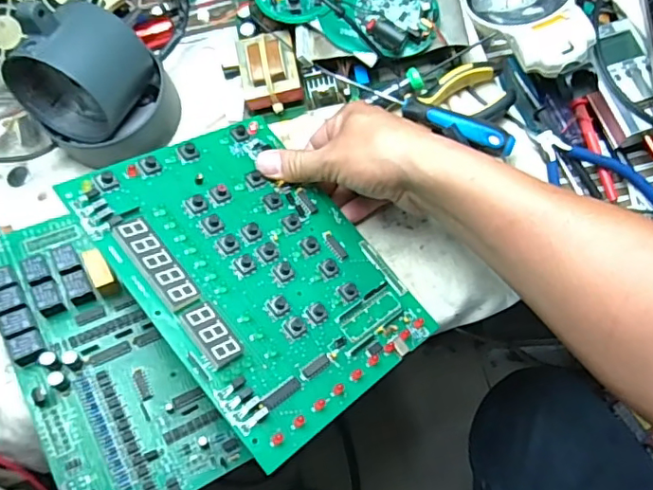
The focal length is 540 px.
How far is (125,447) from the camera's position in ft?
1.21

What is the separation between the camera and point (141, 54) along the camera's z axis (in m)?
0.46

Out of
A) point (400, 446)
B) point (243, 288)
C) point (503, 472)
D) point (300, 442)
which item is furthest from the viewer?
point (400, 446)

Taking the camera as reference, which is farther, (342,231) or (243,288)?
(342,231)

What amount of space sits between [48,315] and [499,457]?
46.6 cm

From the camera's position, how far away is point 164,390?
0.39 m

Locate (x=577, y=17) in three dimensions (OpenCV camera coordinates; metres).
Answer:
(0.196, -0.178, 0.411)

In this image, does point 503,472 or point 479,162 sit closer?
point 479,162

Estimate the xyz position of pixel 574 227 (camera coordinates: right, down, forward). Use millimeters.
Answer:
(134, -9, 281)

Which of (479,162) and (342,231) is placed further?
(342,231)

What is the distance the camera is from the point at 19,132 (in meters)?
0.50

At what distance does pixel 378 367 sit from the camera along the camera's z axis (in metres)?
0.36

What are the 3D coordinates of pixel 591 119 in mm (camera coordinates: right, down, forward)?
(221, -104, 434)

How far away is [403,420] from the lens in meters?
1.00

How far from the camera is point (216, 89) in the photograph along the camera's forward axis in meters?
0.50

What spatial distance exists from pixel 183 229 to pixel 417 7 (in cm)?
26.2

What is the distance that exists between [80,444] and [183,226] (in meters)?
0.15

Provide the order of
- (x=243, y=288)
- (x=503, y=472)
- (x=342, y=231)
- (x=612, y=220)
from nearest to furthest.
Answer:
1. (x=612, y=220)
2. (x=243, y=288)
3. (x=342, y=231)
4. (x=503, y=472)

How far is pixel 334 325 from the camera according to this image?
1.191ft

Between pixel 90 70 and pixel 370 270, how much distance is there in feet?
0.82

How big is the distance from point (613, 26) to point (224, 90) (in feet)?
1.12

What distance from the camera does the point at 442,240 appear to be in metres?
0.42

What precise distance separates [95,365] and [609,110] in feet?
1.41
